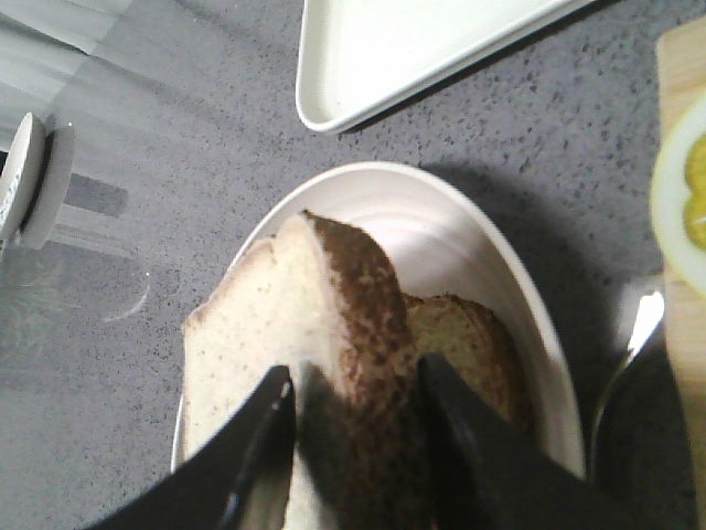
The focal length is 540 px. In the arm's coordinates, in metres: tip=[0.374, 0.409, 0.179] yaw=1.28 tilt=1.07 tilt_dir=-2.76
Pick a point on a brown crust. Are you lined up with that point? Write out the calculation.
Brown crust: pixel (364, 332)
Where the gripper would land if lowered vertically: (363, 401)
Error right in the image ≈ 0.011 m
Error up in the image ≈ 0.012 m
Image right, in the arm's axes = (cos(yaw), sin(yaw)) = (cos(1.28), sin(1.28)) = (0.287, 0.958)
Image up, in the arm's axes = (-sin(yaw), cos(yaw)) = (-0.958, 0.287)
Move = error right · image right + error up · image up = 0.011 · (0.287, 0.958) + 0.012 · (-0.958, 0.287) = (-0.008, 0.014) m
New position = tip + move = (0.374, 0.409) + (-0.008, 0.014) = (0.366, 0.423) m
Length of the move = √((-0.008)² + 0.014²) = 0.016 m
Lined up (within 0.02 m)? 0.016 < 0.02, so yes
